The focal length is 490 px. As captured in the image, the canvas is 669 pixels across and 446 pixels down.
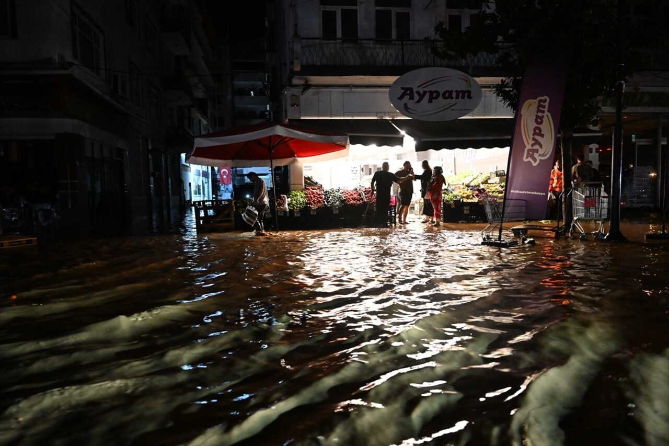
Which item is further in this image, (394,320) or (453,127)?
(453,127)

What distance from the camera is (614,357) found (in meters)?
3.54

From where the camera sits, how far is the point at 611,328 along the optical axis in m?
4.20

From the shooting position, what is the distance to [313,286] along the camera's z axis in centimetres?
623

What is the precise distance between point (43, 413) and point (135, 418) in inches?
21.8

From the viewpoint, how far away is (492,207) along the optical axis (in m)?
11.2

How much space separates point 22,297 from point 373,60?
15636mm

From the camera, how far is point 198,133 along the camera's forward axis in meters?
49.3

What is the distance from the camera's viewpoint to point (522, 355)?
3.62 m

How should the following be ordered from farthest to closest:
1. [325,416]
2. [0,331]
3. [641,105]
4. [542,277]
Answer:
[641,105]
[542,277]
[0,331]
[325,416]

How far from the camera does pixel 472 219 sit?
17.2m

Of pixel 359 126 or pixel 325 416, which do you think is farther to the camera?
pixel 359 126

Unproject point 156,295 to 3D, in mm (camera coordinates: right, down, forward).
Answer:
(-2187, 884, 6012)

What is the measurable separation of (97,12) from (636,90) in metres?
20.6

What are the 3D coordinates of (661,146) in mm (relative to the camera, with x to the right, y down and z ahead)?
(14063, -3305, 21109)

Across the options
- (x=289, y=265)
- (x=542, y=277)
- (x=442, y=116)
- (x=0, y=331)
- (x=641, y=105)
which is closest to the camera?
(x=0, y=331)

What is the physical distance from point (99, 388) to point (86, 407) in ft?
0.92

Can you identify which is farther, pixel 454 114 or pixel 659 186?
pixel 659 186

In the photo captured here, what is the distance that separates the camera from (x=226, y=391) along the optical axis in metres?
3.11

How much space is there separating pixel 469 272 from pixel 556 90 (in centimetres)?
427

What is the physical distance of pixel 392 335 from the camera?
13.6ft

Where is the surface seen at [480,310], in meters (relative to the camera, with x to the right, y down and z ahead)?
(1.45, 0.88, 4.90)

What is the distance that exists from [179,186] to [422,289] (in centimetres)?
3625
